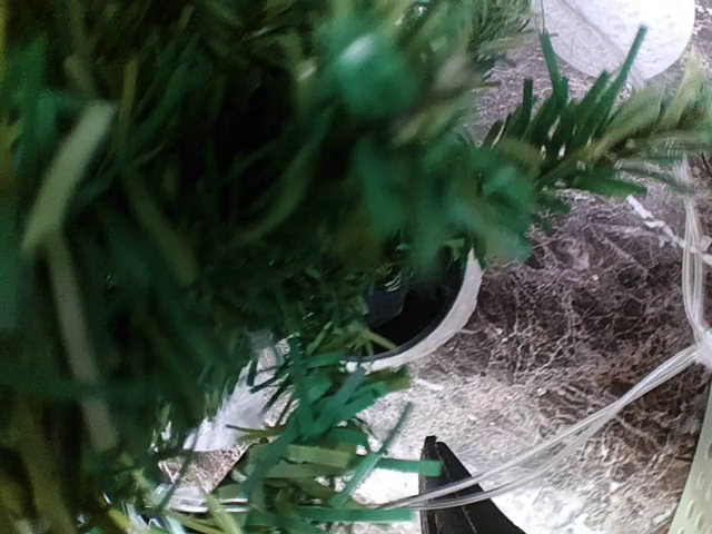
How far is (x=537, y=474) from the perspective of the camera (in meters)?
0.163

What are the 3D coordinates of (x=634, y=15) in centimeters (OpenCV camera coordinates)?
(21.0, -18.4, 17.8)

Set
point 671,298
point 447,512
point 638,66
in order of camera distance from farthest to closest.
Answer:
point 638,66
point 671,298
point 447,512

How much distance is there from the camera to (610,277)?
168 millimetres

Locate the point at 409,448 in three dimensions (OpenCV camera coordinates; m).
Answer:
(0.037, 0.104, 0.201)

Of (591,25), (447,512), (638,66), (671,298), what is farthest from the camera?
(591,25)

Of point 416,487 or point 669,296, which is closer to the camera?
point 669,296

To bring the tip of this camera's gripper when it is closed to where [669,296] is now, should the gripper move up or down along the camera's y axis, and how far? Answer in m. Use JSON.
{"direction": "up", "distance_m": 0.037}

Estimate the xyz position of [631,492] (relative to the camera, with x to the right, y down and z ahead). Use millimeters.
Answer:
(148, 116, 134)

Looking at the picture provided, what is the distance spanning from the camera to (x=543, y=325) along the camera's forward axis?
182 millimetres

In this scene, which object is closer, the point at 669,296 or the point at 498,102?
the point at 669,296

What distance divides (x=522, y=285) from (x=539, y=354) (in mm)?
39

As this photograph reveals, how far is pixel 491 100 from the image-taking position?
223 millimetres

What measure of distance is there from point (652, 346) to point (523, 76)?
186 millimetres

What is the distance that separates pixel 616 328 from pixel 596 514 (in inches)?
3.95

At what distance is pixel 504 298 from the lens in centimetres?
19.6

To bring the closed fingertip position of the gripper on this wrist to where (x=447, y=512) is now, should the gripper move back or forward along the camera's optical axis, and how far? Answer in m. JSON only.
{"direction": "back", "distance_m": 0.023}

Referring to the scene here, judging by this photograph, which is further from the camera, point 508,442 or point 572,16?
point 572,16

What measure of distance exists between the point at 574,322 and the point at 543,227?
0.055 meters

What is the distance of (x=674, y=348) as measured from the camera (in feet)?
0.466

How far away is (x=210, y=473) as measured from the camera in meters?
0.262

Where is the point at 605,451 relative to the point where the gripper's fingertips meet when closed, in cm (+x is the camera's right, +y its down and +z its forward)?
(13.3, 4.2, 5.5)

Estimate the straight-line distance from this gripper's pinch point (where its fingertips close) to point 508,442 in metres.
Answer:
0.126

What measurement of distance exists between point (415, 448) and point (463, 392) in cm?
4.3

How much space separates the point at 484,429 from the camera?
184 mm

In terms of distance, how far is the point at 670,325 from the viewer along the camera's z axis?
14.6 centimetres

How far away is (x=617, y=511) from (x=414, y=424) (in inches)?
5.08
